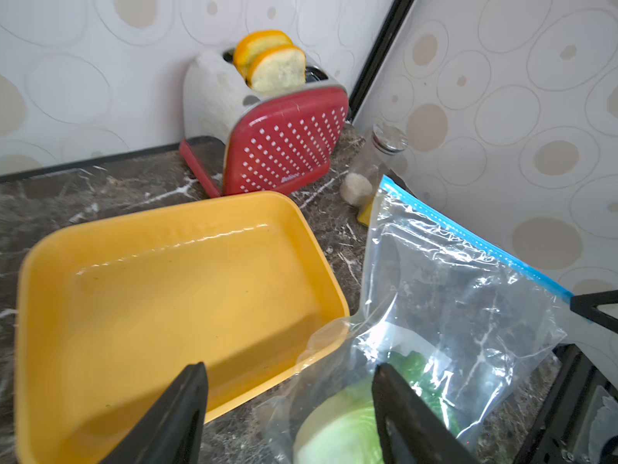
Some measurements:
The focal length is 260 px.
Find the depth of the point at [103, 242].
32.3 cm
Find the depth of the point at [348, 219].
55.5 cm
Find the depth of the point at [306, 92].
38.3 cm
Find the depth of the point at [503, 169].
57.7 cm
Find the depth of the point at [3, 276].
30.1 cm
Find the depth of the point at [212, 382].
32.2 cm
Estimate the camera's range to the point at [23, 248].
32.5 cm
